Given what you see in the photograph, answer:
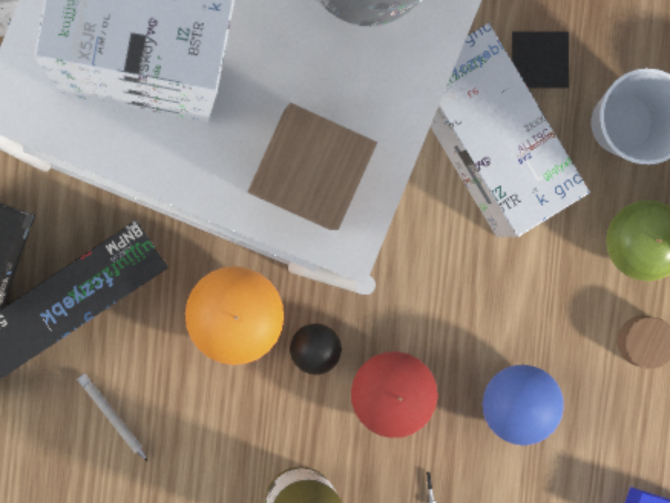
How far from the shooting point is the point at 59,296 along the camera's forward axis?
1443mm

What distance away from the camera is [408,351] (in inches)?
59.43

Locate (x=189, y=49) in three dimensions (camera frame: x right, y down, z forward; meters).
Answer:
(-0.060, -0.084, 0.743)

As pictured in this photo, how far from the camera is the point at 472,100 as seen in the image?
1.419m

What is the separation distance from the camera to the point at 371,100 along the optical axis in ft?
3.111

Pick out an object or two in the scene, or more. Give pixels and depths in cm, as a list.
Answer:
- box [54, 309]: 144.3 cm
- block [312, 167]: 89.7 cm

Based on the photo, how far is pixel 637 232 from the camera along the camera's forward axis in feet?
4.812

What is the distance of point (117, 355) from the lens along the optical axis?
1.487 meters

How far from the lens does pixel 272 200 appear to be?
0.899 metres

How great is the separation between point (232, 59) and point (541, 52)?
0.619 m

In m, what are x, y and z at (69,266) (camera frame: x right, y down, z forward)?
(-0.214, 0.012, 1.444)

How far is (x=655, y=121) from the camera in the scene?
1515mm
